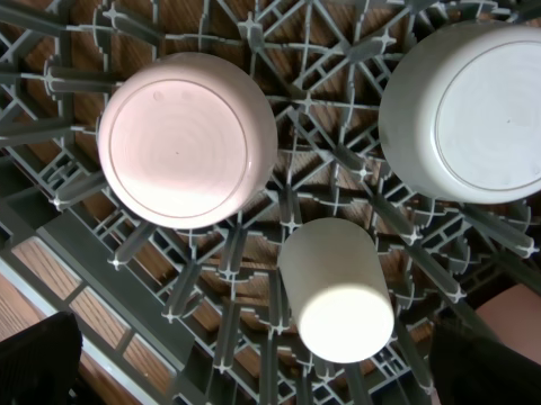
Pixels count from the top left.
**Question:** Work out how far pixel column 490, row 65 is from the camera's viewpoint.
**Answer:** Around 19.7cm.

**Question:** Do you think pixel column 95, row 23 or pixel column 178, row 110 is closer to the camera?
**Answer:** Pixel column 178, row 110.

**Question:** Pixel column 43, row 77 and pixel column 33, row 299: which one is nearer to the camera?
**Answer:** Pixel column 33, row 299.

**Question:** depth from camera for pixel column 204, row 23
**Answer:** Around 25.9cm.

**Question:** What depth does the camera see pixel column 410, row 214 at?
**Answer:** Around 30.2cm.

